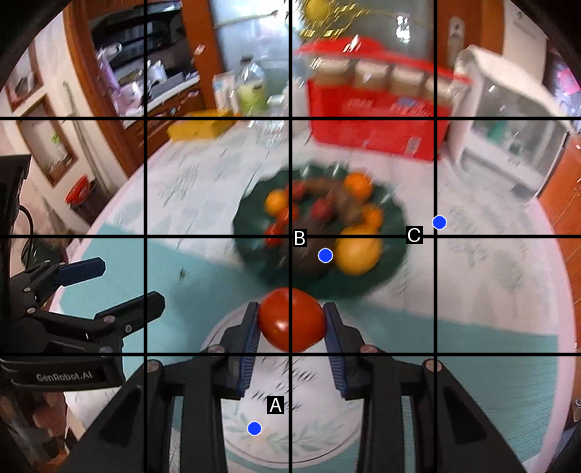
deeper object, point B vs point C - point C
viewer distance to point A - 0.18 m
